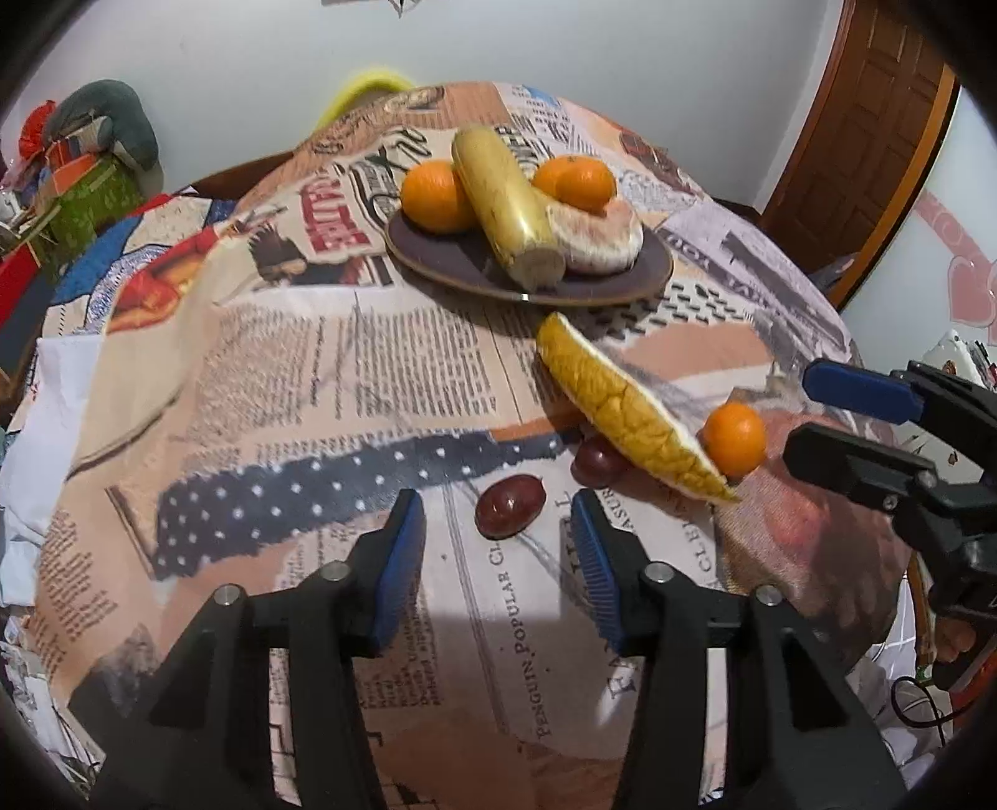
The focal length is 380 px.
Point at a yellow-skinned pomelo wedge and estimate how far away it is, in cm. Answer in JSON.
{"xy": [630, 412], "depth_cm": 13.0}
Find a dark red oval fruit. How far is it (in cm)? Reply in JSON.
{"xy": [510, 514], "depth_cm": 12.9}
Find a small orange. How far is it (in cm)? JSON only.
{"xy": [736, 437], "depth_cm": 14.1}
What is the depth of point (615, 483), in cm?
15.0
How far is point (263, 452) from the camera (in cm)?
13.2
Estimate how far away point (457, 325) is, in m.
0.19
